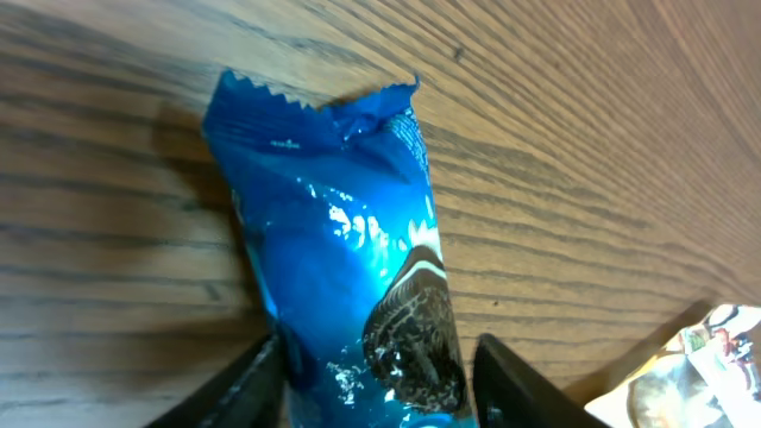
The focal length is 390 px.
Need the left-right offset of the blue cookie packet wrt the fingertips.
left by 0.007 m
What's the vertical misalignment between the gripper heading and the blue cookie packet, seen in the wrist cam?
up by 0.031 m
